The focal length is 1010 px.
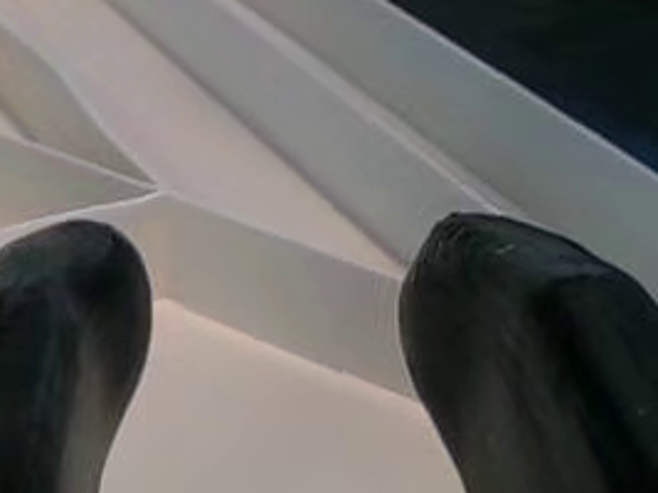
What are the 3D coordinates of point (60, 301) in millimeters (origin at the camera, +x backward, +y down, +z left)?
(-79, 4, 21)

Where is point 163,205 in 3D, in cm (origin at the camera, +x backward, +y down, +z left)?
(-22.8, -0.9, 3.8)

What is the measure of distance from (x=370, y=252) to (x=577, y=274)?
6.96 inches

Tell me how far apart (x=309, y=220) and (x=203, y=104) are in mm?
68

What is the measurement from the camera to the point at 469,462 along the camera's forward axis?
93mm

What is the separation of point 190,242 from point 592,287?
154 millimetres

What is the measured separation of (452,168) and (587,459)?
21.2 cm

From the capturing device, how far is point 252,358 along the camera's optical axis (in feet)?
0.690

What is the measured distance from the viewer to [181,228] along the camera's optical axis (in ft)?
0.741

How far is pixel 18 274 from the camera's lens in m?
0.080

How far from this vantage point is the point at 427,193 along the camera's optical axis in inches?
9.93

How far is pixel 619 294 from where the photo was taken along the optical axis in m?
0.078

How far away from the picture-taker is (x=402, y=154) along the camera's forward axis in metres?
0.258

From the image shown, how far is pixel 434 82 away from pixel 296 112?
3.9 cm

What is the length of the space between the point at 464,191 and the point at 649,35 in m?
0.199

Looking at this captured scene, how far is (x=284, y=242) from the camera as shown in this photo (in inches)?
8.04

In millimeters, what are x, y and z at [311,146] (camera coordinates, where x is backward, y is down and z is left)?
(-280, -28, 5)

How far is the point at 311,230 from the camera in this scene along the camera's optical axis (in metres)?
0.260
